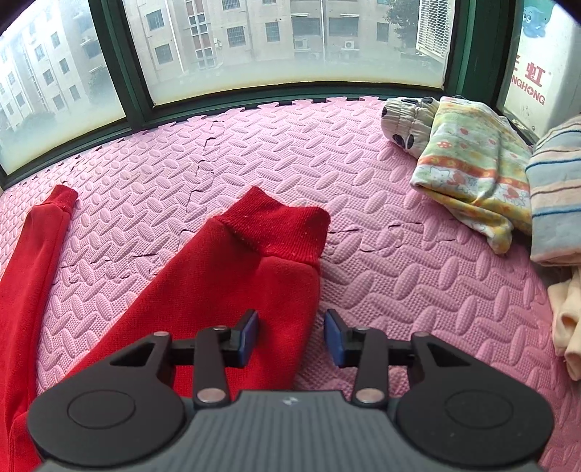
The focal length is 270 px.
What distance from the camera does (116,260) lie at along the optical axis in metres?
0.220

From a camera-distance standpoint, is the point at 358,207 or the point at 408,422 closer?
the point at 408,422

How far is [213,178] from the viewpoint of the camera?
0.277 metres

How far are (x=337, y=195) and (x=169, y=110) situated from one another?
1.241 ft

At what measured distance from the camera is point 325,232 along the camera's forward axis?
0.181 metres

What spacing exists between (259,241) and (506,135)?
297mm

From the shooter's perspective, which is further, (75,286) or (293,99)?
(293,99)

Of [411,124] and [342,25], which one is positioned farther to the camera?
[342,25]

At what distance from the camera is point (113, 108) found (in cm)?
40.4

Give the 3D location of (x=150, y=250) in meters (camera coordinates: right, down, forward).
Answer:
(-0.127, -0.001, 0.223)

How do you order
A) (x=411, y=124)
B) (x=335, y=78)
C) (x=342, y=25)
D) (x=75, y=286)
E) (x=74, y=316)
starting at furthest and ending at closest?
(x=335, y=78)
(x=342, y=25)
(x=411, y=124)
(x=75, y=286)
(x=74, y=316)

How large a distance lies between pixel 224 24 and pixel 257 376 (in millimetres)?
480

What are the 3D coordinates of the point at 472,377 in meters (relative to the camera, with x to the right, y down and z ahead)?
(0.049, 0.034, 0.054)

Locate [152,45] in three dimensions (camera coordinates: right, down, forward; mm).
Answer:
(-239, -358, 319)

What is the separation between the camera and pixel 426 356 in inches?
2.74

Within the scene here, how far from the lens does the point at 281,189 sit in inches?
9.98

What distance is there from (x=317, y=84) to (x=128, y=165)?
0.337 metres

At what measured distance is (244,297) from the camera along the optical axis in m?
0.172

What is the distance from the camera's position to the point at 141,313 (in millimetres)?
161

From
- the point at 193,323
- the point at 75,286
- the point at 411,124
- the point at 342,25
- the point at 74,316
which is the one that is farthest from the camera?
the point at 342,25

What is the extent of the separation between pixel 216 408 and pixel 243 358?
0.137 ft

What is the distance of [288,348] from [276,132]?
11.01 inches

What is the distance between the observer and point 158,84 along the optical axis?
38.4 cm
